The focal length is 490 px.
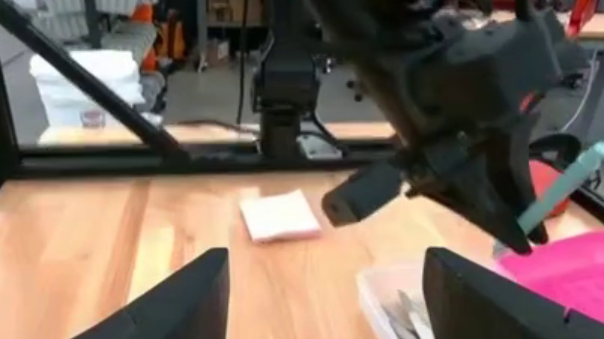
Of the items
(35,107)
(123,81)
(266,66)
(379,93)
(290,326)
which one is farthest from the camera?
(35,107)

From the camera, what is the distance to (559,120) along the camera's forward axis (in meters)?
3.376

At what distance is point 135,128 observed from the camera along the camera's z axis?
0.605m

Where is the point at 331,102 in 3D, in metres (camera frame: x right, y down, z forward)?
(0.204, -0.479, 3.526)

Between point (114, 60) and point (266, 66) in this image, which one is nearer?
point (266, 66)

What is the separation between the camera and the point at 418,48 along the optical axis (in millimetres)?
270

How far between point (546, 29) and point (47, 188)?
1.831 ft

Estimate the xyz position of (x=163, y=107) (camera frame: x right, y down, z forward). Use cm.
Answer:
(-90.7, -40.4, 313.1)

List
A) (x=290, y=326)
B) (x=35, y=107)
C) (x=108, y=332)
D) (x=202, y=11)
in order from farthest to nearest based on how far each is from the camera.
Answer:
(x=202, y=11), (x=35, y=107), (x=290, y=326), (x=108, y=332)

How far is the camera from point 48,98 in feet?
6.525

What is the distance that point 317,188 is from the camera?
62.2cm

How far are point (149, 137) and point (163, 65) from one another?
318.8 centimetres

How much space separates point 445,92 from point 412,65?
25mm

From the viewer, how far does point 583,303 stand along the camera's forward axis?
436 mm

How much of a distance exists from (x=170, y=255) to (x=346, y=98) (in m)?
3.228

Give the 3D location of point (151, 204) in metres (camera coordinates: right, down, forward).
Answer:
(-0.178, 0.042, 0.564)

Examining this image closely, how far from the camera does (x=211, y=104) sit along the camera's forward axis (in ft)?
10.896

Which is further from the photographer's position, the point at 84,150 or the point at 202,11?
the point at 202,11

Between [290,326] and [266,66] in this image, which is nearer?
[290,326]

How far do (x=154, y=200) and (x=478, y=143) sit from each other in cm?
40.6

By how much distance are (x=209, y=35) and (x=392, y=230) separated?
3.823 m

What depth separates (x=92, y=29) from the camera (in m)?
2.318

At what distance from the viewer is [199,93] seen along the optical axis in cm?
350.9
